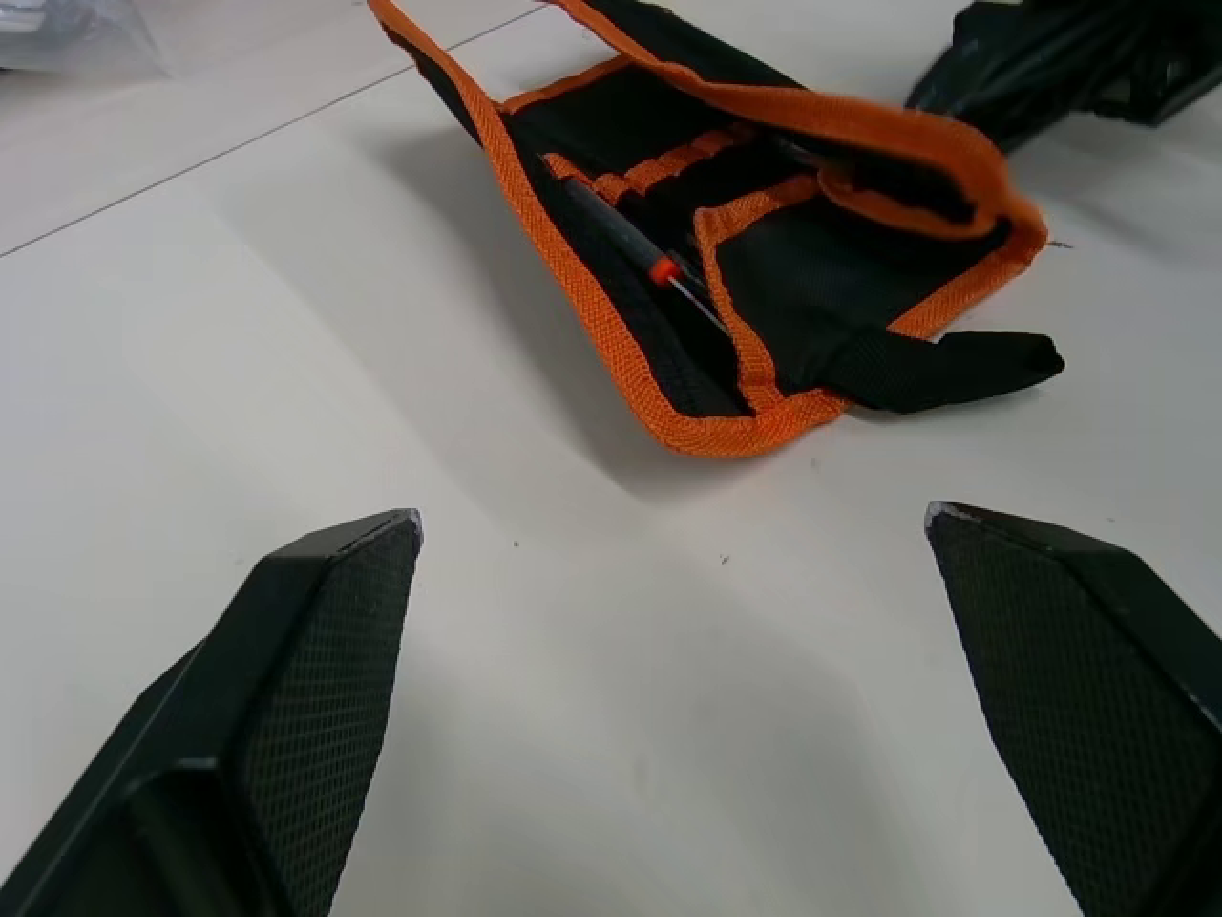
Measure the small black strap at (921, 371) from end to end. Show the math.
True size ≈ 5.5 cm
Edges: (824, 369), (1054, 375)
Size in the image = √((1054 - 824)² + (375 - 369)²) = 230 px
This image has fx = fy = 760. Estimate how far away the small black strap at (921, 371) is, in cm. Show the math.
Depth = focal length · true size / size in the image = 760 · 5.5 / 230 = 18.2 cm
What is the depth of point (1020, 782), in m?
0.08
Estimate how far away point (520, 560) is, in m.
0.16
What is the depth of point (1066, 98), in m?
0.20
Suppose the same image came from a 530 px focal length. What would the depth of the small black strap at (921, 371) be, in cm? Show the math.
Depth = focal length · true size / size in the image = 530 · 5.5 / 230 = 12.7 cm
